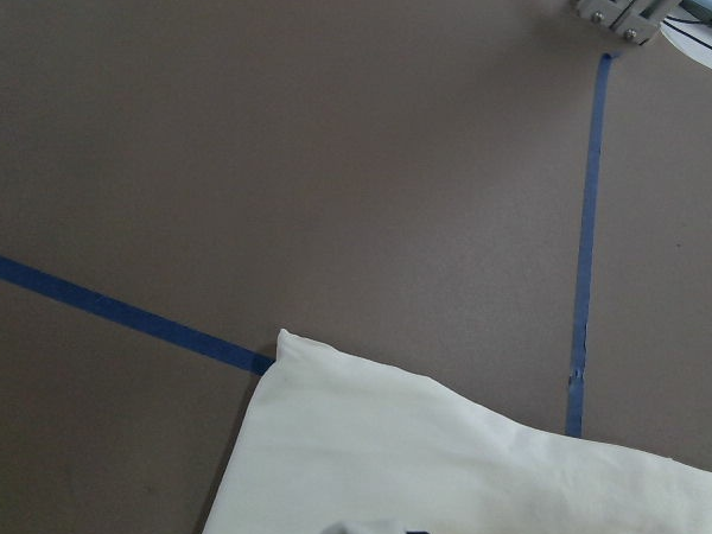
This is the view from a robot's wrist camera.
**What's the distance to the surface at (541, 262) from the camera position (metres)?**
Roughly 0.349 m from the viewpoint.

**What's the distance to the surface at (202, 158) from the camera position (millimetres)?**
311 mm.

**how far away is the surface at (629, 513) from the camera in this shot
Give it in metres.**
0.291 m.

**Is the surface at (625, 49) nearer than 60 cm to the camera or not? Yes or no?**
Yes

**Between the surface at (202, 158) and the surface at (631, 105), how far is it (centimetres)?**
Best guess: 34.2 cm.

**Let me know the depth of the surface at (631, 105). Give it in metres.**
It's about 0.442 m away.

